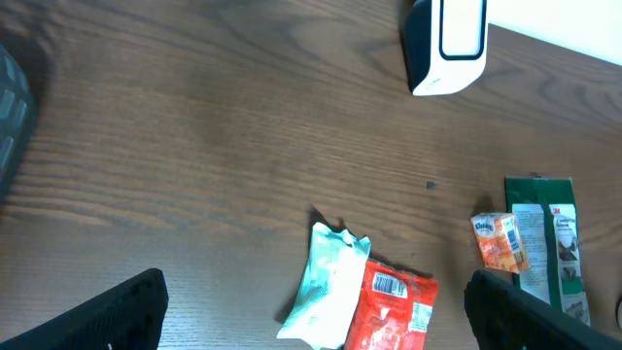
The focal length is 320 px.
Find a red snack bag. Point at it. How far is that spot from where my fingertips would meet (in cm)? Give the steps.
Where the fingertips would meet: pixel (310, 287), depth ≈ 9.5 cm
Red snack bag: pixel (398, 293), depth ≈ 36.5 cm
Forward = object depth - fingertip depth = 36.5 - 9.5 = 27.0 cm
Right of the fingertips ≈ 10.0 cm
Down from the fingertips ≈ 10.3 cm
Total distance = sqrt(forward^2 + right^2 + down^2) = sqrt(27.0^2 + 10.0^2 + 10.3^2) = 30.6 cm
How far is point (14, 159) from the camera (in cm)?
27.7
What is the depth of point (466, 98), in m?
0.473
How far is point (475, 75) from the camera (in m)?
0.414
